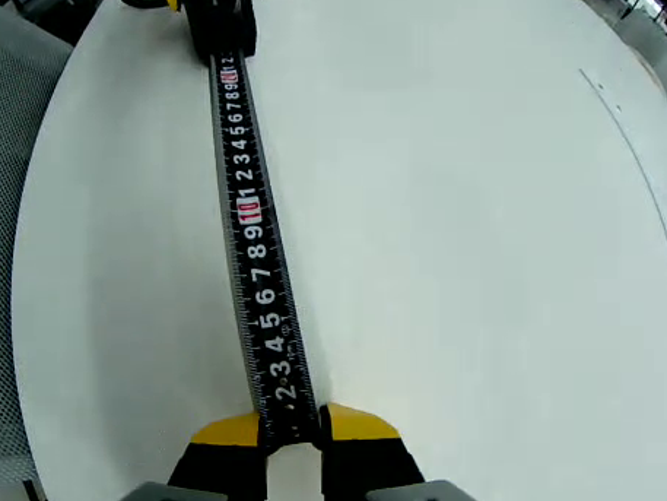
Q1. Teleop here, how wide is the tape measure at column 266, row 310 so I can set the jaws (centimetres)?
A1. 2.2 cm

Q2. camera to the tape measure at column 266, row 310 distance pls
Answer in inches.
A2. 4.8 in

